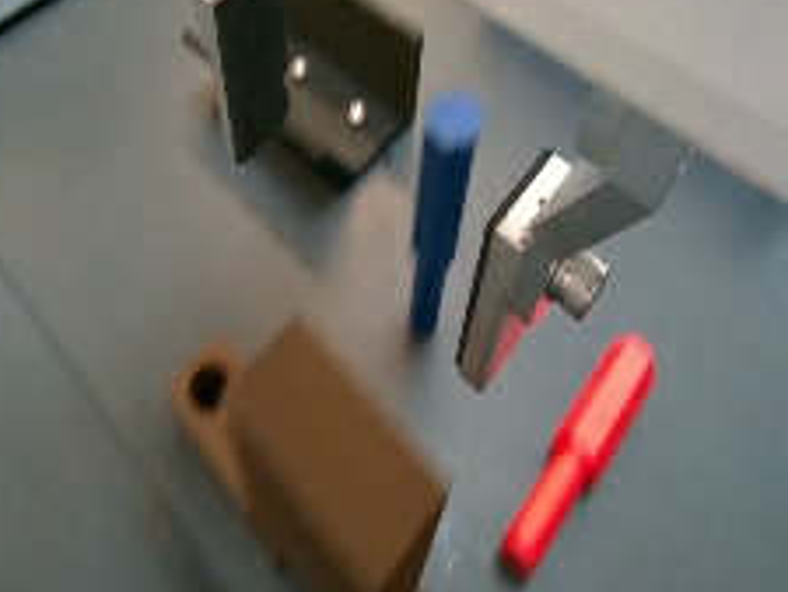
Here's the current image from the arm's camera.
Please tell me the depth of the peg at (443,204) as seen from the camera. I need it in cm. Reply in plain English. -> The distance between the lens and the peg at (443,204) is 21.7cm.
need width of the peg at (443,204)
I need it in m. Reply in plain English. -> The peg at (443,204) is roughly 0.018m across.
